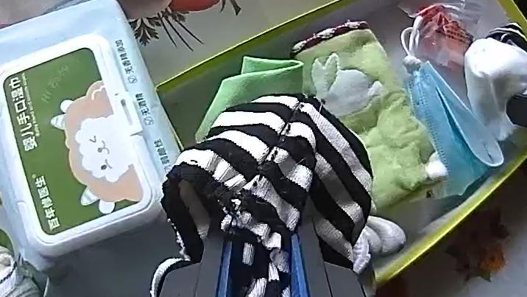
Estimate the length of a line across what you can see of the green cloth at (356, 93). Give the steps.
Physical size ~ 10.2 cm
Edges: (326, 37), (410, 194)
Size in the image = sqrt((410 - 326)**2 + (194 - 37)**2) = 178 px
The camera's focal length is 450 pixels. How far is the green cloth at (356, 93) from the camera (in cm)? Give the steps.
Distance from the camera = focal length * physical size / size in the image = 450 * 10.2 / 178 = 25.8 cm
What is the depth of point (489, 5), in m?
0.34
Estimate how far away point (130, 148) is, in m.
0.19
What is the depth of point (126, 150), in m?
0.19
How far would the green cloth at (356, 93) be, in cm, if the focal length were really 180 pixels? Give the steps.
Distance from the camera = focal length * physical size / size in the image = 180 * 10.2 / 178 = 10.3 cm
